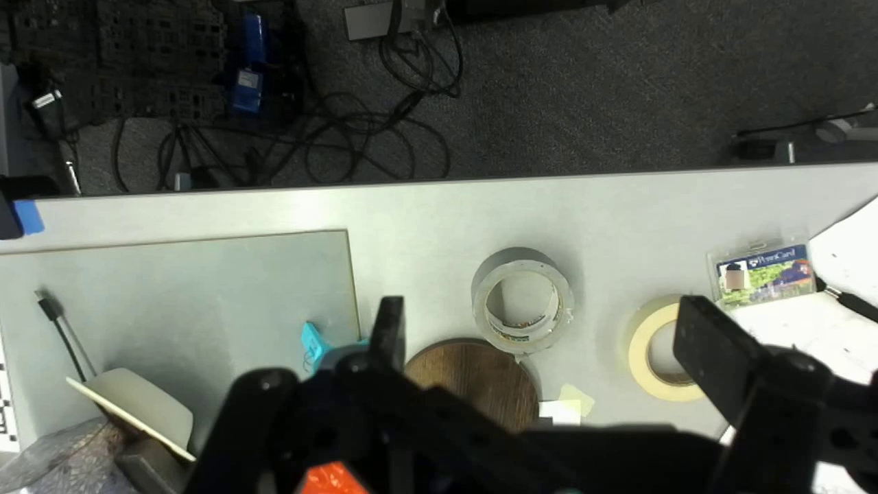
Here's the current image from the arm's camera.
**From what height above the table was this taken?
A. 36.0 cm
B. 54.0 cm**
B. 54.0 cm

